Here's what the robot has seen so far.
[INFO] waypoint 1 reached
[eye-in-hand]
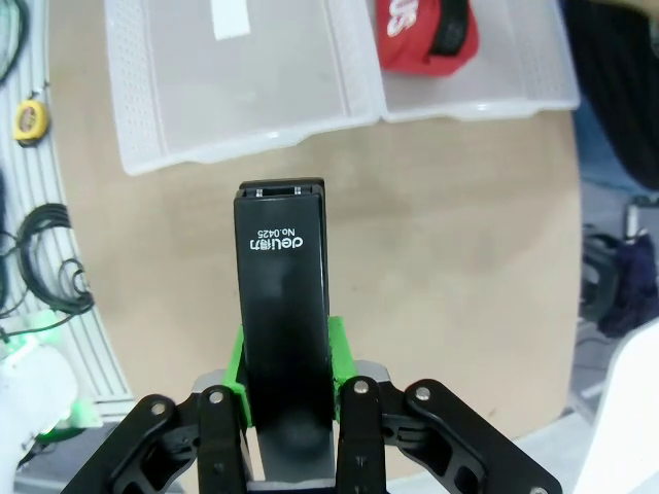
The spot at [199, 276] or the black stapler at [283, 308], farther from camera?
the spot at [199, 276]
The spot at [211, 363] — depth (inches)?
roughly 15.5 inches
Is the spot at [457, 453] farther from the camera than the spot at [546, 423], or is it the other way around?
the spot at [546, 423]
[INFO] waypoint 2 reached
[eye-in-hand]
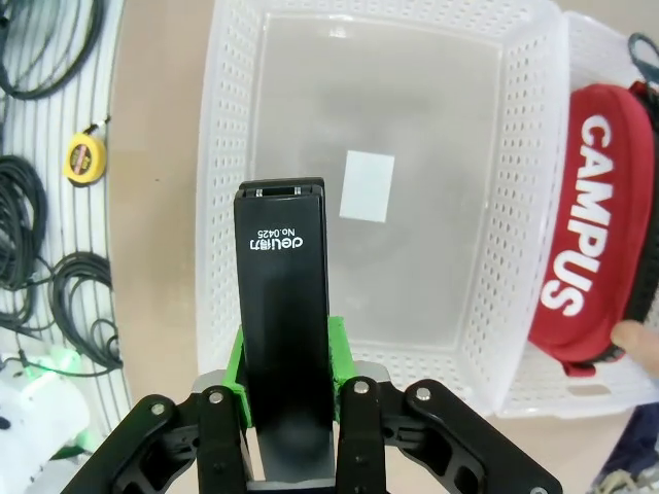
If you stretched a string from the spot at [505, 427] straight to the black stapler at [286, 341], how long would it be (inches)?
roughly 13.0 inches
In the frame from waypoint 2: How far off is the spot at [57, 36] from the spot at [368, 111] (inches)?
roughly 19.3 inches
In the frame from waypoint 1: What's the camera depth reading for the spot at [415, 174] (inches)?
roughly 14.5 inches
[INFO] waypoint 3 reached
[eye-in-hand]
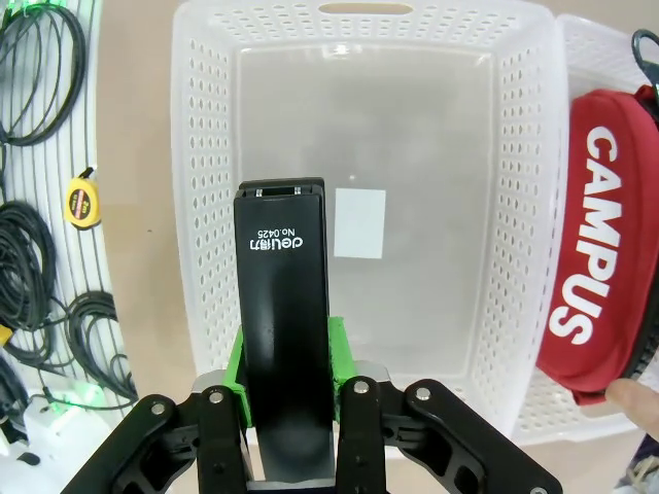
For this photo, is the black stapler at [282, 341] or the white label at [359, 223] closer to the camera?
the black stapler
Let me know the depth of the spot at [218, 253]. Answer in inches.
roughly 9.5 inches
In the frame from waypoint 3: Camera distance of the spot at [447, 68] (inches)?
roughly 8.9 inches
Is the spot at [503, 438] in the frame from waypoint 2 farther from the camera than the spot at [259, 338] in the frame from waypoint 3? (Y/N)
N
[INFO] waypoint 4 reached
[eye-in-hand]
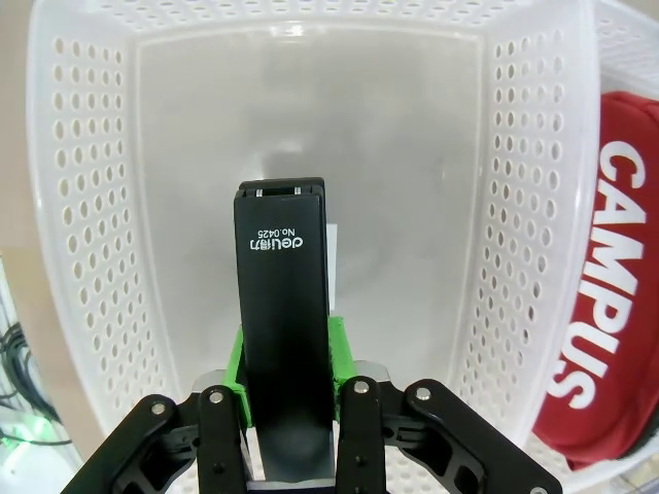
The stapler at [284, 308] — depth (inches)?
roughly 4.3 inches
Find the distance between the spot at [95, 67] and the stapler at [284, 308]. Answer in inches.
roughly 5.4 inches
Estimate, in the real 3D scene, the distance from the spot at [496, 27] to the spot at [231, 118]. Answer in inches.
roughly 5.5 inches
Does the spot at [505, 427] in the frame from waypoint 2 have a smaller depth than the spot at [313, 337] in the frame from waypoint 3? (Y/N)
N
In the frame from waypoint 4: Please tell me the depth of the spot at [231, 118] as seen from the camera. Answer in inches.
roughly 6.8 inches
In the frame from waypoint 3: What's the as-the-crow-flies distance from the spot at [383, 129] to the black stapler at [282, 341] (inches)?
roughly 7.1 inches
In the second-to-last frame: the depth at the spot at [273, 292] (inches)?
roughly 4.3 inches
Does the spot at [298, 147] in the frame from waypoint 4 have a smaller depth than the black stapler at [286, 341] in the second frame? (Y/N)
N
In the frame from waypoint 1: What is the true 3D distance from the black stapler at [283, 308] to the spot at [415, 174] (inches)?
roughly 11.5 inches
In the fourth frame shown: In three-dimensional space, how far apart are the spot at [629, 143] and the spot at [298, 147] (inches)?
roughly 6.7 inches
